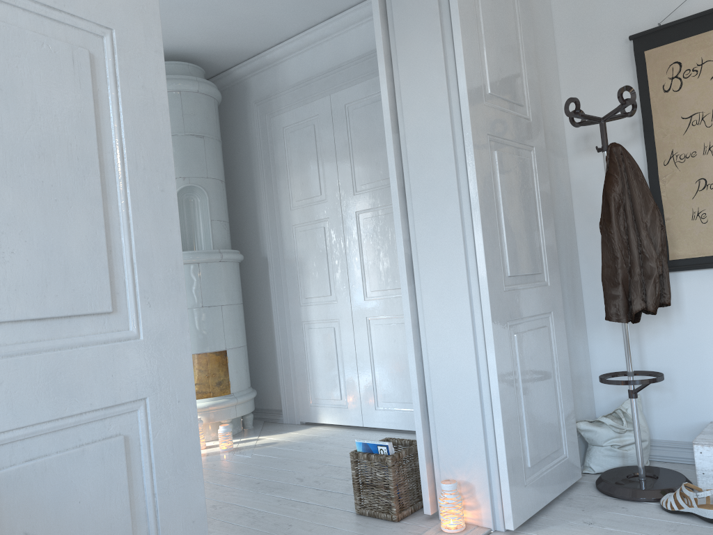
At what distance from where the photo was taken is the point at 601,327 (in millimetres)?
3120

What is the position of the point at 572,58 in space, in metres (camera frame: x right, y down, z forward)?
(1.10, -1.12, 3.15)

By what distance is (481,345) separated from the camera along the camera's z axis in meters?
2.31

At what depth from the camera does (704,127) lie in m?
2.75

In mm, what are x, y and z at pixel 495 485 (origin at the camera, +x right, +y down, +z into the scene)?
(517, 771, 2299)

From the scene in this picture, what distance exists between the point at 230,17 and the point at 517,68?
7.31 ft

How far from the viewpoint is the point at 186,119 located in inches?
173

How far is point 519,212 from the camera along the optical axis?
2511 mm

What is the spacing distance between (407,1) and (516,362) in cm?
148

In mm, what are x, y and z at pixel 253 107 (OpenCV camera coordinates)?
(-804, -1331, 4801)

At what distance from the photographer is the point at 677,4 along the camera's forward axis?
9.29ft

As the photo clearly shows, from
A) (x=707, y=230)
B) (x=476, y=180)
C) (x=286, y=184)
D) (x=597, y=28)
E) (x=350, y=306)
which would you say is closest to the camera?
(x=476, y=180)

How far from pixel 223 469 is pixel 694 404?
249 cm

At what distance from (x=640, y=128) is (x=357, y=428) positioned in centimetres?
260

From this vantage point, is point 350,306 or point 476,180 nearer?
point 476,180

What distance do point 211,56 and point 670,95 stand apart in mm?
3206

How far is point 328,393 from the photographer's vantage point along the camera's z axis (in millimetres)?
4432

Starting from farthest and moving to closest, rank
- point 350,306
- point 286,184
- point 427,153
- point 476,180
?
point 286,184 → point 350,306 → point 427,153 → point 476,180

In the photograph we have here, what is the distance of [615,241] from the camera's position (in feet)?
8.24

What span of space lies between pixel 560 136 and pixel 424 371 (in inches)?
58.7

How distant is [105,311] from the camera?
1.13 m

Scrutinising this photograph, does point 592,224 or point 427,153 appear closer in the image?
point 427,153
